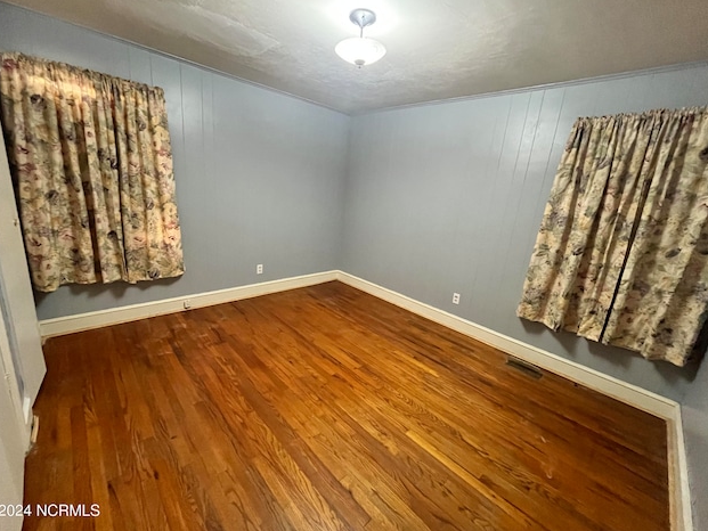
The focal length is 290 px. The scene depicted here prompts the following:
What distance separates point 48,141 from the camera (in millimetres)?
2041

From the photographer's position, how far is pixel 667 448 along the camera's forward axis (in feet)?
5.91

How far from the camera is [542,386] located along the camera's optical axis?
2.28 m

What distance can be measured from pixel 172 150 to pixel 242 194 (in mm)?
743

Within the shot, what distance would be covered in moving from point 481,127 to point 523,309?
170 centimetres

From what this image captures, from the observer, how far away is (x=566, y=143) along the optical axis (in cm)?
227

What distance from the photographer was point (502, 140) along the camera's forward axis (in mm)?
2623

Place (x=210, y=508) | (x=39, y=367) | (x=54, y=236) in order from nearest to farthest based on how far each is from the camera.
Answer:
(x=210, y=508) < (x=39, y=367) < (x=54, y=236)

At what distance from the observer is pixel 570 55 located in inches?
71.8

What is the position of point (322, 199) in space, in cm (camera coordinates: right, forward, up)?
(-43, 390, 88)

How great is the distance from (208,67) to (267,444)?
3.08 meters

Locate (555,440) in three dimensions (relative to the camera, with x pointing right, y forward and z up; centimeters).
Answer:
(121, 179, -105)

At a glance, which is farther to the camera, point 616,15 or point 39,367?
point 39,367

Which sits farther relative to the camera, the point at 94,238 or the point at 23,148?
the point at 94,238

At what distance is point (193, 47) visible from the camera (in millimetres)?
2205

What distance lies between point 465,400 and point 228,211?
283 cm

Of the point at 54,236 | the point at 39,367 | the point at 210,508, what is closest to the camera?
the point at 210,508

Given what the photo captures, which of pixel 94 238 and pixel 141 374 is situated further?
pixel 94 238

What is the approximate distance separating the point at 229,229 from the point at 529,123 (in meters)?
3.02

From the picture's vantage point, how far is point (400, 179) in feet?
11.2

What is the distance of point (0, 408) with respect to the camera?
1075mm

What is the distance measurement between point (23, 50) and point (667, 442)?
486 centimetres

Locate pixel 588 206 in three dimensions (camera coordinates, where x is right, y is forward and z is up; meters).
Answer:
(1.69, 2.13, 0.42)
